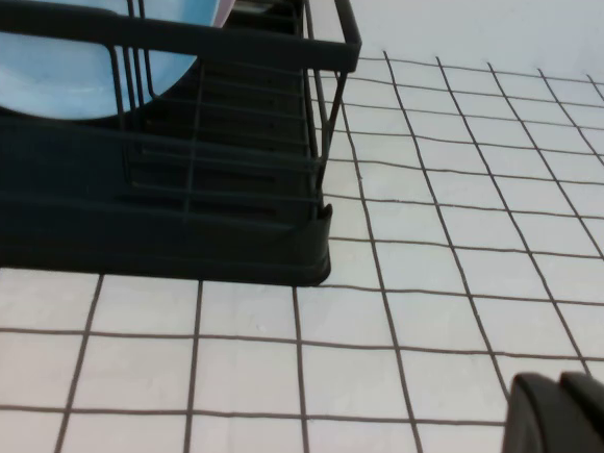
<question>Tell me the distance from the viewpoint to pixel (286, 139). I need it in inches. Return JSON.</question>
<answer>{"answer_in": 14.0}</answer>
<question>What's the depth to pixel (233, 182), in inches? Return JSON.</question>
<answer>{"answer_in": 12.6}</answer>
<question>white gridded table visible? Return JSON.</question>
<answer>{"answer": true}</answer>
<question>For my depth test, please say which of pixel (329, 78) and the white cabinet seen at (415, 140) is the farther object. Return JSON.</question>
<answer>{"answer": null}</answer>
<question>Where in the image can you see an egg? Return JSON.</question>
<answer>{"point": null}</answer>
